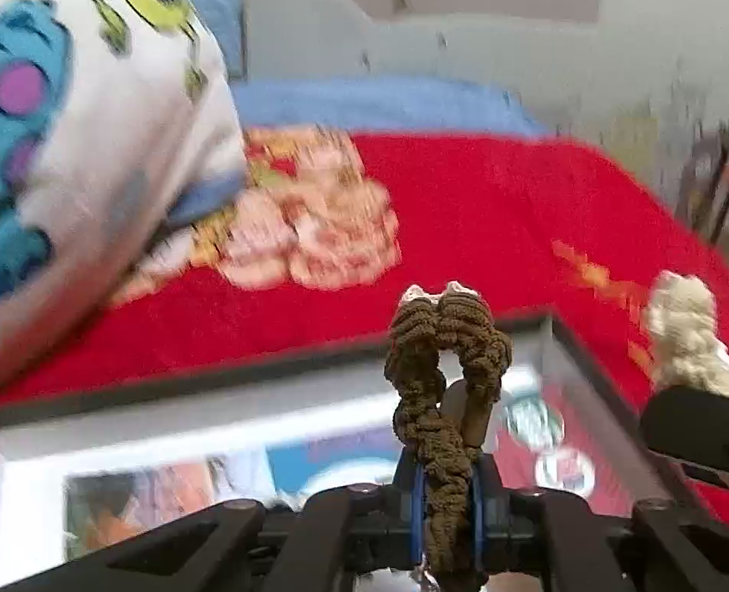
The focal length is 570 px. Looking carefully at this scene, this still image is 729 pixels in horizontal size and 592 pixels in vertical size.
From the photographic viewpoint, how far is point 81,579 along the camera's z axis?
0.066 m

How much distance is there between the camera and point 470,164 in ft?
1.767

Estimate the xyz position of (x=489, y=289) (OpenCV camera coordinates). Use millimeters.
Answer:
(81, -4, 363)

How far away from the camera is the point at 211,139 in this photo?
0.437 meters

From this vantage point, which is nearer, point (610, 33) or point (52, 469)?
point (52, 469)

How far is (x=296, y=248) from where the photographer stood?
16.03 inches

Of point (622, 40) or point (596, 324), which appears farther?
point (622, 40)

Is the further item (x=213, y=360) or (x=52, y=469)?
(x=213, y=360)

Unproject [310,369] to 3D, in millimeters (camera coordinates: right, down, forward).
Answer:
(-26, 35, 270)

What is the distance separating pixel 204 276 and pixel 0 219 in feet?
0.516

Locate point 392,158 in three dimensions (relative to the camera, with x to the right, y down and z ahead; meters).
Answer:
(0.025, -0.134, 0.544)

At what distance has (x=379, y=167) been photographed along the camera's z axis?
52.6cm

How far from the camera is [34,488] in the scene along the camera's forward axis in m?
0.235

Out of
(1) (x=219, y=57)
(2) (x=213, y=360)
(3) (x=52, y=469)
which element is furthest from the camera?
(1) (x=219, y=57)

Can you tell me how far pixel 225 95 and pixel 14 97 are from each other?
23.5 cm

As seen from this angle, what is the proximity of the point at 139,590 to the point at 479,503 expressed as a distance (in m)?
0.067

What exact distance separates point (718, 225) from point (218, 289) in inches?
49.29

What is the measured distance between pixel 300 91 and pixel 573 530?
0.767 metres

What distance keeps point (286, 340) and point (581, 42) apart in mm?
1005

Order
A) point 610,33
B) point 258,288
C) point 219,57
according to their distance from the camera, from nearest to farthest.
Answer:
1. point 258,288
2. point 219,57
3. point 610,33

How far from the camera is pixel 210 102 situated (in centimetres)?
43.0

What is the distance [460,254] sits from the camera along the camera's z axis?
0.402m

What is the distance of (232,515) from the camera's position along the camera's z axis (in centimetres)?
9.2
